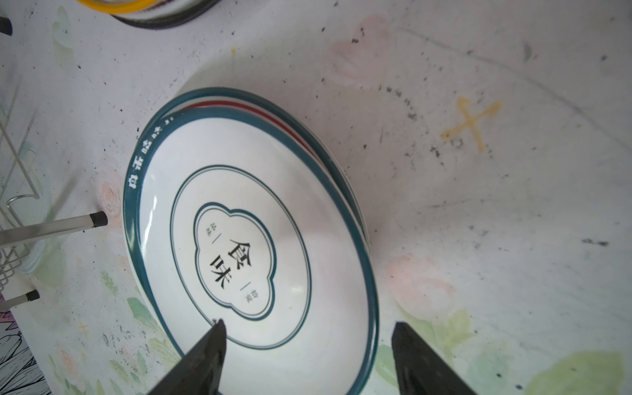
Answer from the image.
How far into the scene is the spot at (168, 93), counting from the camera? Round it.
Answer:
about 18 centimeters
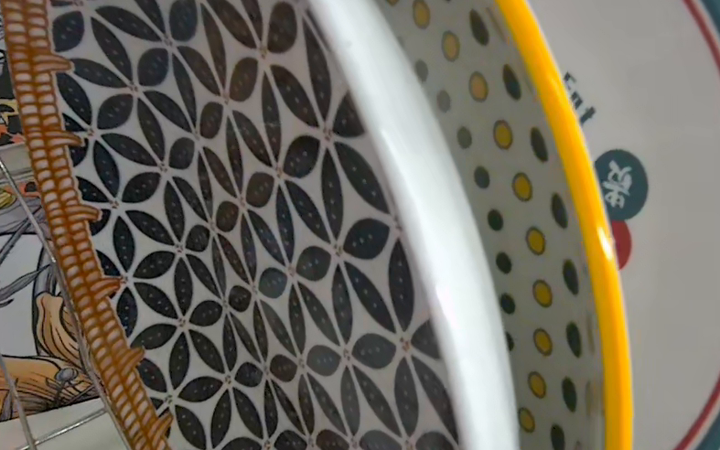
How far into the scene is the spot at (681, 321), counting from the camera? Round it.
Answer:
about 14 centimeters
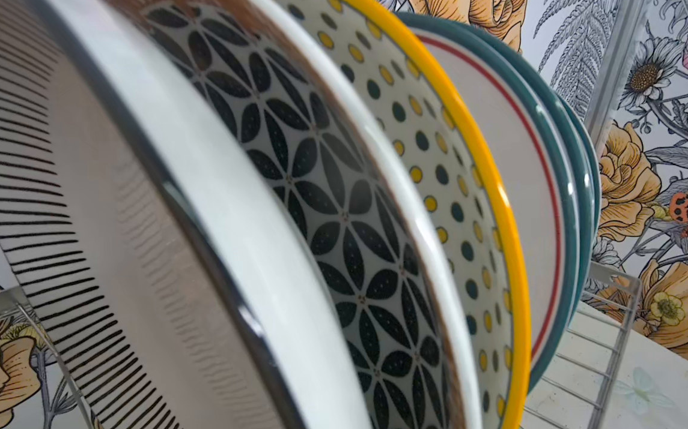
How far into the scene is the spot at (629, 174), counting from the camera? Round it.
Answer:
about 79 centimeters
